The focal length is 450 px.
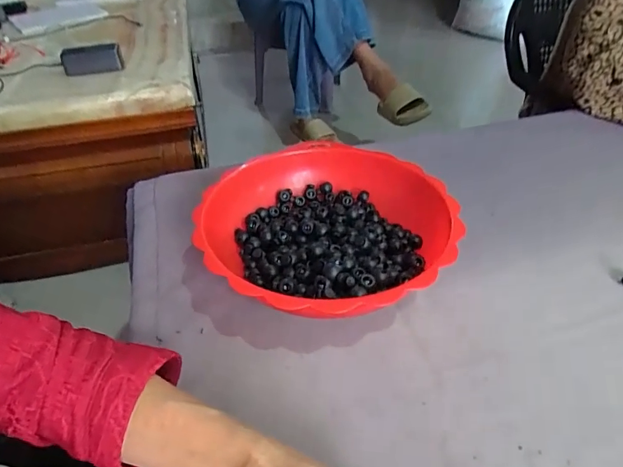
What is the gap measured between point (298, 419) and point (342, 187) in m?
0.27

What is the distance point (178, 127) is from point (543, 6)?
843 mm

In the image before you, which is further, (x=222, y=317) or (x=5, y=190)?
(x=5, y=190)

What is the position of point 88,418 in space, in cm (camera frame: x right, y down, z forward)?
(-14.6, 12.1, 28.5)

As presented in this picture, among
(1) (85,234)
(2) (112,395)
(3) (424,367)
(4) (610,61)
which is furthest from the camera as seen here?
(1) (85,234)

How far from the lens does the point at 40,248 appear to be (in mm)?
1147

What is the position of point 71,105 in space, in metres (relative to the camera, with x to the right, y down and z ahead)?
(-0.552, -0.294, 1.016)

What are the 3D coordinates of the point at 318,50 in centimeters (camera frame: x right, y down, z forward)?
(2.3, -66.5, 165.1)

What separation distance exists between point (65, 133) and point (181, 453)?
98.4 centimetres

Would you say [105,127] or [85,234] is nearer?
[105,127]

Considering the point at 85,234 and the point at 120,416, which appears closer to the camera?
the point at 120,416

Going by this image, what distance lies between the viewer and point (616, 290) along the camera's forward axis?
0.45 m

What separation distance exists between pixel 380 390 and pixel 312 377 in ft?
0.18

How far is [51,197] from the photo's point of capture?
111.3 cm

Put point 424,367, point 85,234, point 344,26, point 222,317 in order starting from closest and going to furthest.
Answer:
point 424,367 → point 222,317 → point 85,234 → point 344,26

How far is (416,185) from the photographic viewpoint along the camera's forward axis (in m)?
0.49

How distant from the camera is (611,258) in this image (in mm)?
479

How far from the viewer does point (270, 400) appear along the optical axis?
0.35 m

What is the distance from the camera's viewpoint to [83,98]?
1.02 meters

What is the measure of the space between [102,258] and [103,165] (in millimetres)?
265

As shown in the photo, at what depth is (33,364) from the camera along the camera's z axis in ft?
0.95

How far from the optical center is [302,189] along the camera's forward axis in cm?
52.9

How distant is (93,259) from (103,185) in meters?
0.21
